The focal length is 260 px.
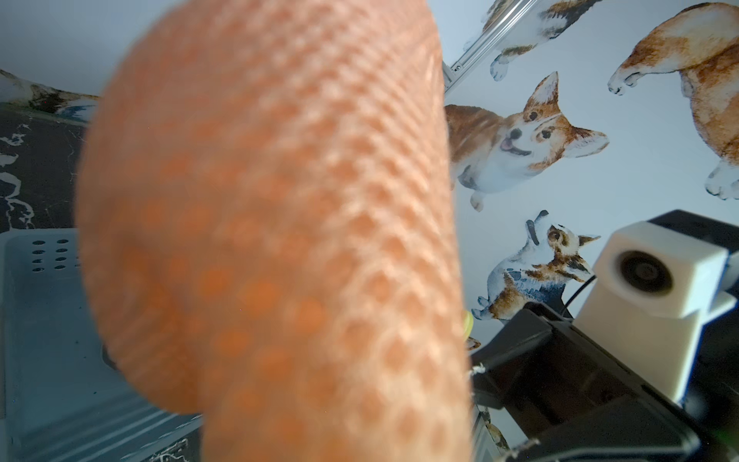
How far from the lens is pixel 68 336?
0.27 metres

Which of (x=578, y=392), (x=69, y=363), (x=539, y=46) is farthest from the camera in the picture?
(x=539, y=46)

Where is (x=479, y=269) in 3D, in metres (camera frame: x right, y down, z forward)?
(0.321, 0.111, 0.705)

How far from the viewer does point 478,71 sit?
2.314ft

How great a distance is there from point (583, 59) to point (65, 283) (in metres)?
0.96

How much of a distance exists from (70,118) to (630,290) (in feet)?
2.24

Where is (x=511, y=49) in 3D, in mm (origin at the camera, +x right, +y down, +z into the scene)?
(383, -420, 658)

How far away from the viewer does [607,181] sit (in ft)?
1.80

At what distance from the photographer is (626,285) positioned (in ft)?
0.46

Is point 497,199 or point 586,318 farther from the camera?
point 497,199

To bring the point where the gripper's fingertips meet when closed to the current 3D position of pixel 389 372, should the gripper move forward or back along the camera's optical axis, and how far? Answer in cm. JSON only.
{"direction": "back", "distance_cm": 4.8}

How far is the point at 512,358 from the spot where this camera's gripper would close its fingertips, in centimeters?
12.9

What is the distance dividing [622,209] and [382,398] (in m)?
0.73

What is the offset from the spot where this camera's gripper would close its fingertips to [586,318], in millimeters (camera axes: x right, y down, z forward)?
(149, 7, 76)

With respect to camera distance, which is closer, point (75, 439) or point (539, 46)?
point (75, 439)

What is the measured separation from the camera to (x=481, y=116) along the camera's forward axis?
700 mm

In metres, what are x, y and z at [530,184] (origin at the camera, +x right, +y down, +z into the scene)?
(0.416, -0.095, 0.632)

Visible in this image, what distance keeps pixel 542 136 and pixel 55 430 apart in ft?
2.93

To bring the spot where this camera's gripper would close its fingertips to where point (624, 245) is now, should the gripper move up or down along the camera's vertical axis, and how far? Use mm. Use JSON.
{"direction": "up", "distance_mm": 41}

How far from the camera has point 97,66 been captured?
1.220 ft

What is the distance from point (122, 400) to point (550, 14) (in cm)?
100.7

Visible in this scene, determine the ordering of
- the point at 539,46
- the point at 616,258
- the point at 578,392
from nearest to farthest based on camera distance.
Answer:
the point at 616,258
the point at 578,392
the point at 539,46

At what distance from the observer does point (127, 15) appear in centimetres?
34.3

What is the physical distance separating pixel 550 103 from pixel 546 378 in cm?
64.7

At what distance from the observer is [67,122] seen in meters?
0.39

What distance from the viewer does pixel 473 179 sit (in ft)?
2.34
